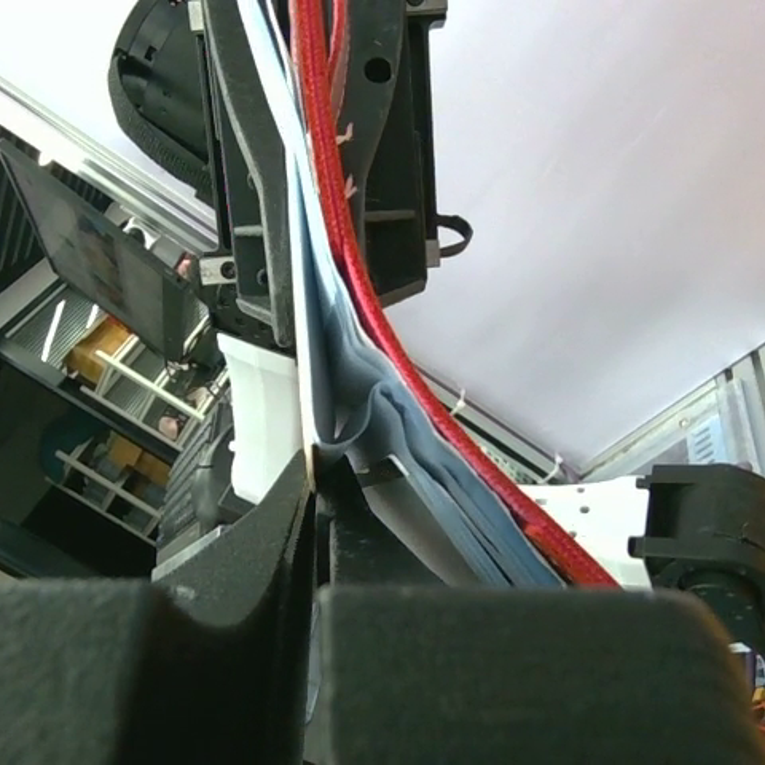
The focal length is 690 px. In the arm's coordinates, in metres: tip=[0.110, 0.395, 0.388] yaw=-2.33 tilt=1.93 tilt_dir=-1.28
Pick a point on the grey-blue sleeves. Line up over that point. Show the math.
Grey-blue sleeves: at (399, 439)
Going straight down, the gripper lands: right of the picture
Gap right in the picture ≈ 0.019 m (measured parallel to the ground, though from here the point appears left of the landing spot)
Gap up in the picture ≈ -0.020 m
Picture right, in the arm's axes = (cos(yaw), sin(yaw)) = (cos(-2.33), sin(-2.33)) = (-0.688, -0.725)
Picture up, in the arm's axes = (-sin(yaw), cos(yaw)) = (0.725, -0.688)
Move = gap right · picture right + gap up · picture up = 0.019 · (-0.688, -0.725) + (-0.020) · (0.725, -0.688) = (-0.028, 0.000) m
Target = tip + move = (0.110, 0.395) + (-0.028, 0.000) = (0.082, 0.395) m
Length of the move = √((-0.028)² + 0.000²) = 0.028 m
Lined up already (within 0.02 m)? 0.028 ≥ 0.02, so no
